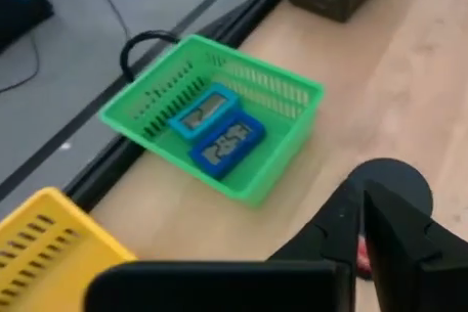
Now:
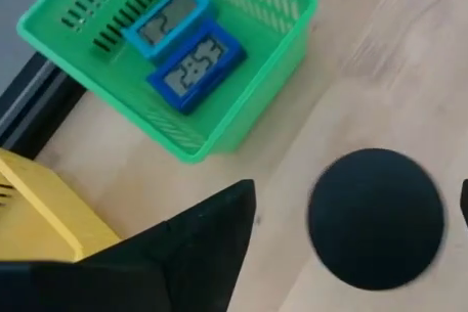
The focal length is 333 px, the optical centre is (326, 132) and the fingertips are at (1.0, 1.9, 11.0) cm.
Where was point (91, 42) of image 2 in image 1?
[143, 129]
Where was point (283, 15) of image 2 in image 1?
[295, 103]
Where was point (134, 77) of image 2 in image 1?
[178, 152]
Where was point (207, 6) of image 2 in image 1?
[235, 101]
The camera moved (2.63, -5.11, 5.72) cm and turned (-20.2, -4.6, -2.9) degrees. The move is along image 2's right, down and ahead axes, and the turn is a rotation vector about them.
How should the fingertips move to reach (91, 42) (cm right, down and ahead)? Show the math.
Match in image 1: (143, 129)
Lens distortion: small
Without the rotation = (143, 129) rotated by (20.2, 4.6, 2.9) degrees = (168, 0)
Parallax in x = 168 - 91 = 77 px
Pixels from centre = 168 - 326 = -158 px
Depth = (focal length · move right - pixels from centre · move ahead) / parallax = (333 · 2.63 - (-158) · 5.72) / 77 = (875.79 - (-903.76)) / 77 = 1779.55 / 77 = 23.1 cm
Right of the camera ≈ -16.5 cm
Down from the camera ≈ -6.3 cm
From the fingertips = (right, down, depth) - fingertips = (-16.5, -6.3, 23.1) - (1.0, 1.9, 11.0) = (-17.5, -8.2, 12.1) cm
Would the fingertips close on that exact spot? no
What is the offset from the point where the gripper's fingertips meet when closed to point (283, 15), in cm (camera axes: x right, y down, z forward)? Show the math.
Match in image 1: (295, 103)
Lens distortion: small
Without the rotation = (295, 103) rotated by (20.2, 4.6, 2.9) degrees = (325, -25)
Parallax in x = 325 - 283 = 42 px
Pixels from centre = 325 - 326 = -1 px
Depth = (focal length · move right - pixels from centre · move ahead) / parallax = (333 · 2.63 - (-1) · 5.72) / 42 = (875.79 - (-5.72)) / 42 = 881.51 / 42 = 21.0 cm
Right of the camera = (x - centre x) · depth / focal length = (283 - 326) · 21.0 / 333 = -2.7 cm
Down from the camera = (y - centre y) · depth / focal length = (15 - 132) · 21.0 / 333 = -7.4 cm
From the fingertips = (right, down, depth) - fingertips = (-2.7, -7.4, 21.0) - (1.0, 1.9, 11.0) = (-3.7, -9.3, 10.0) cm
Would the fingertips close on that exact spot? no
